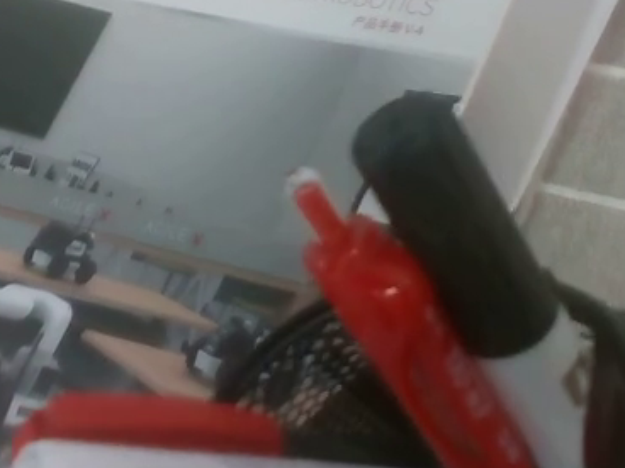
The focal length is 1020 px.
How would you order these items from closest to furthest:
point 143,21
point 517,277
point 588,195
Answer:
point 517,277 < point 588,195 < point 143,21

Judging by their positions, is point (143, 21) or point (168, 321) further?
point (143, 21)

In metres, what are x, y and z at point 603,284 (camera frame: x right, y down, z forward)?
(0.075, 0.013, 0.263)

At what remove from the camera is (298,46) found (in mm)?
314

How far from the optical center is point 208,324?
0.285 meters

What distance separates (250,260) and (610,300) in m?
0.098

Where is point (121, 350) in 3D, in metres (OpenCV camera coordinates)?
(-0.054, 0.033, 0.292)

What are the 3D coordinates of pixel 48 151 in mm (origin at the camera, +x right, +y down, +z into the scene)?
(-86, -27, 336)

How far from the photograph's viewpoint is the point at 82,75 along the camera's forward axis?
13.60 inches

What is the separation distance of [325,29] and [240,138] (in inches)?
1.69

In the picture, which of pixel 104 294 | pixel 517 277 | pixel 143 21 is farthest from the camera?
pixel 143 21

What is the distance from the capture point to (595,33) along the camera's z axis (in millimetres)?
291

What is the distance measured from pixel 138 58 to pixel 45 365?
10.6 centimetres

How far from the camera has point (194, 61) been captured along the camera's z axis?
12.92 inches

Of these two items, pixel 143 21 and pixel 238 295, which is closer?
pixel 238 295

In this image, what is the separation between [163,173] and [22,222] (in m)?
0.050

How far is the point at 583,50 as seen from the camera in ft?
0.953

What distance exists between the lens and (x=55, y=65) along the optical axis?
13.88 inches

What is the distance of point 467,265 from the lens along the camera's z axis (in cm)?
11.5

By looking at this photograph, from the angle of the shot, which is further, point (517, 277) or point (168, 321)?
point (168, 321)

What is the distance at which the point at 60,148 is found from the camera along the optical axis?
33.5 cm

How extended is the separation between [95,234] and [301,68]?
0.080 metres

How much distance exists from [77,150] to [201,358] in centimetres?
9.1
